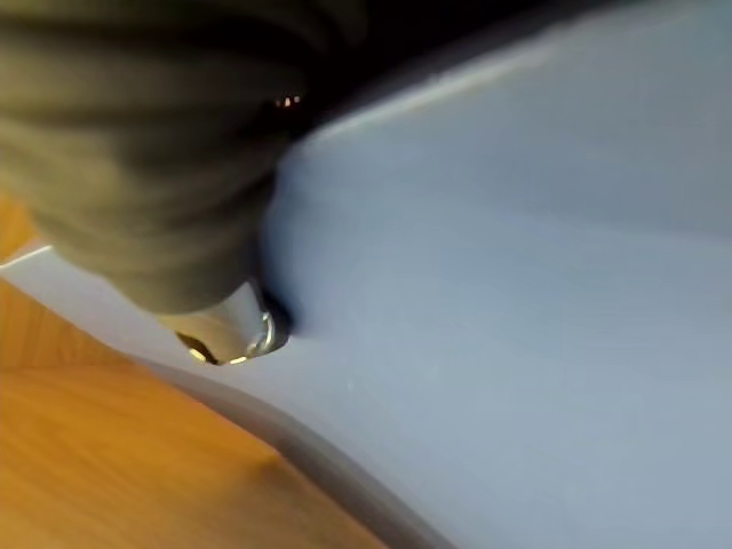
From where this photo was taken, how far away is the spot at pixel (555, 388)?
around 7 cm
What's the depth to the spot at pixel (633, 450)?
around 7 cm
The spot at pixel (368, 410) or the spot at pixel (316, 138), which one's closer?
the spot at pixel (316, 138)
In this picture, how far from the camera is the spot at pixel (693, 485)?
around 6 cm
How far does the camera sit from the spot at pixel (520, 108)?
around 4 cm
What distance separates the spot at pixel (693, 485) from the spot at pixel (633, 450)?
around 1 cm
